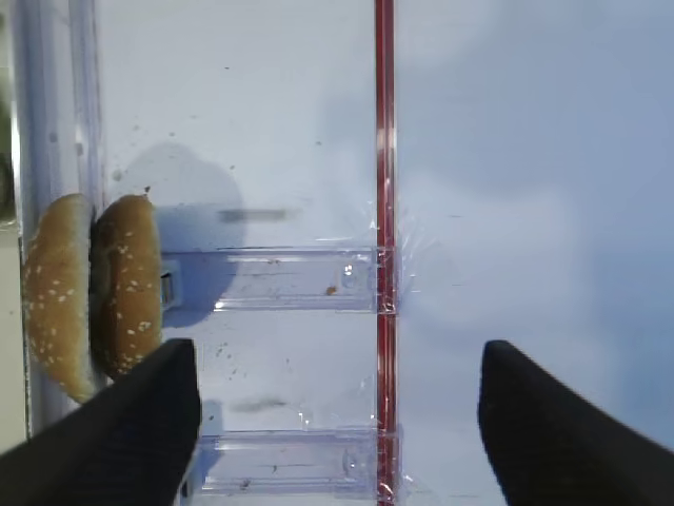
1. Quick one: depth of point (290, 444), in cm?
about 30 centimeters
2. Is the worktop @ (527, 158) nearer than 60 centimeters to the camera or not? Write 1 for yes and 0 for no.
1
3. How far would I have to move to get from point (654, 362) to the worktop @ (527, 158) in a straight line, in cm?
about 14 centimeters
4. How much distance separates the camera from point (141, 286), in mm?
about 212 millimeters
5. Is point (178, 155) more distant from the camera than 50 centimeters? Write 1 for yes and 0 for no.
0
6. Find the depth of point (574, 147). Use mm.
about 290 millimeters
